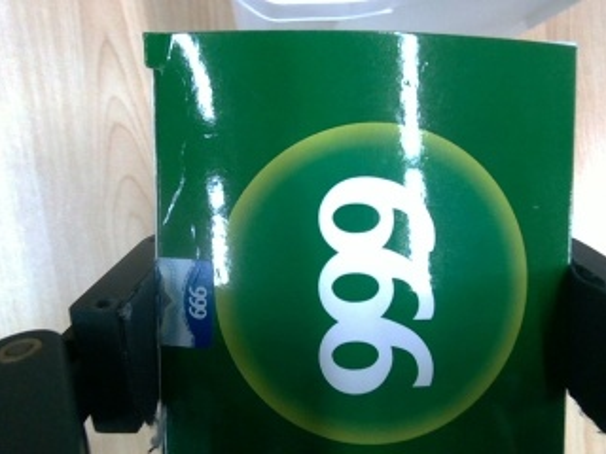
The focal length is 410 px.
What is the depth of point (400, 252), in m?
0.07
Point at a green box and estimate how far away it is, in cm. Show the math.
Position in the image: (364, 150)
Opposite edges: (158, 241), (567, 243)
Span in pixels = √((567 - 158)² + (243 - 241)²) = 409 px
True span ≈ 7.6 cm
Distance from the camera = focal length × true span / span in pixels = 410 × 7.6 / 409 = 7.6 cm
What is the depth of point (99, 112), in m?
0.23
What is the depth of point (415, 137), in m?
0.07
